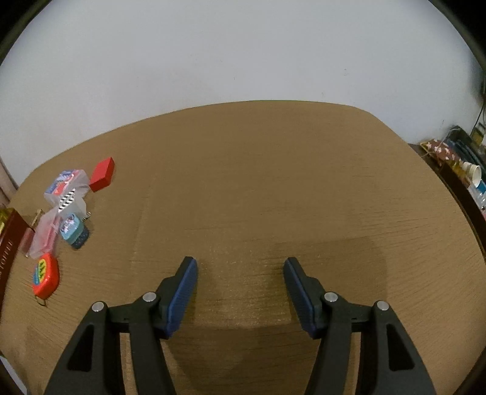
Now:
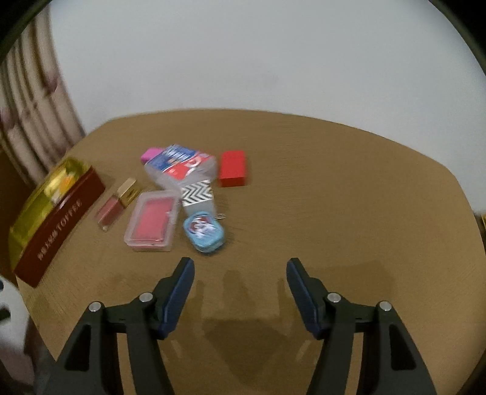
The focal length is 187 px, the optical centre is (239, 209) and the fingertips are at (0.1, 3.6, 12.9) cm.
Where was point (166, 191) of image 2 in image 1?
[53, 208]
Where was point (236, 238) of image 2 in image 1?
[96, 228]
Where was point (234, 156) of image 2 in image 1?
[104, 164]
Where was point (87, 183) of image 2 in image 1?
[13, 224]
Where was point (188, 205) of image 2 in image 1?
[60, 211]
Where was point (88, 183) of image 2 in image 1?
[14, 224]
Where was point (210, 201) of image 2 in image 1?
[73, 203]
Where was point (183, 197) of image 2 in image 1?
[59, 206]
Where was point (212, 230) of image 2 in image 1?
[72, 224]
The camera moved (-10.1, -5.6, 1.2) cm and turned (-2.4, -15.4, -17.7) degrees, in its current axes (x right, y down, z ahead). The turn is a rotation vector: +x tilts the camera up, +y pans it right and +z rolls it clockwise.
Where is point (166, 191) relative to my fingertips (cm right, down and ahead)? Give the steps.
In image 1: (53, 208)
Lens distortion: too large to triangulate
Estimated depth ≈ 21.1 cm
Right of the camera ≈ -8.8 cm
Down from the camera ≈ -2.1 cm
Offset = (right, down, depth) - fingertips = (-8.8, -2.1, 21.1) - (0.1, 3.6, 12.9) = (-8.9, -5.7, 8.2) cm
Between the fingers? no
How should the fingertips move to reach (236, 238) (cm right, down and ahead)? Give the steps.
In image 1: (96, 228)
Lens distortion: too large to triangulate
Estimated depth ≈ 17.1 cm
Right of the camera = (x - centre x) · depth / focal length = (236 - 239) · 17.1 / 187 = -0.3 cm
Down from the camera = (y - centre y) · depth / focal length = (238 - 209) · 17.1 / 187 = 2.7 cm
Offset = (right, down, depth) - fingertips = (-0.3, 2.7, 17.1) - (0.1, 3.6, 12.9) = (-0.4, -0.9, 4.2) cm
Between the fingers? no
